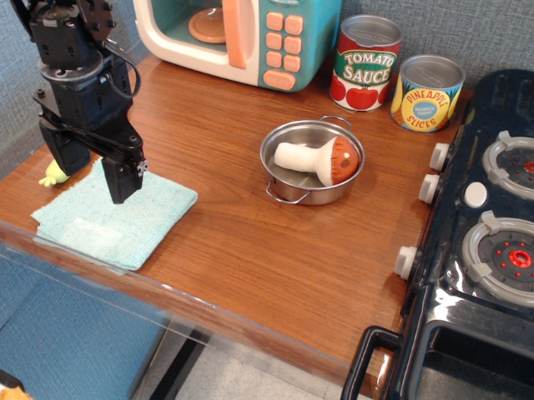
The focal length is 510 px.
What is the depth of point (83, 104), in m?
0.34
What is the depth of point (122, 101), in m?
0.37
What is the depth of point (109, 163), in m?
0.36
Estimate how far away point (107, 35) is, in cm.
33.3
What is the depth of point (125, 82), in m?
0.36
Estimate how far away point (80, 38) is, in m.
0.31
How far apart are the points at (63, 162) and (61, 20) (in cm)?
13.4
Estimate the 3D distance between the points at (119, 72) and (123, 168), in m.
0.07
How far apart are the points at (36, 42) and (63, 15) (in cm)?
3.4
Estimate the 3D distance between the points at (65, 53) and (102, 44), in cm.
2.4
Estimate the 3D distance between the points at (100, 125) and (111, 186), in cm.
4.7
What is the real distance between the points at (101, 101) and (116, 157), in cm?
4.0
